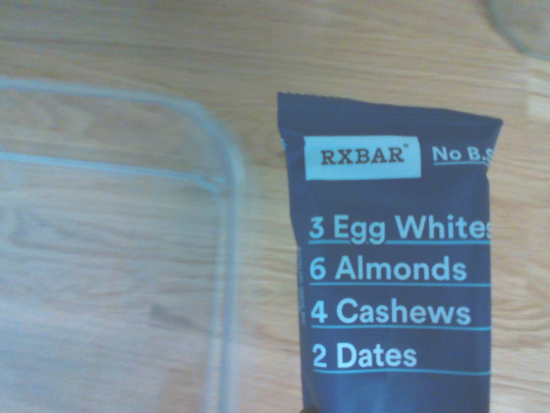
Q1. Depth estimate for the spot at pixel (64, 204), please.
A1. 303 mm

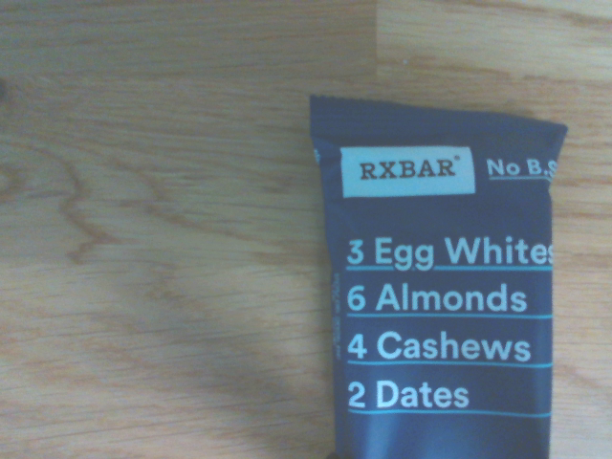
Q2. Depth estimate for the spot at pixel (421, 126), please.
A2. 157 mm

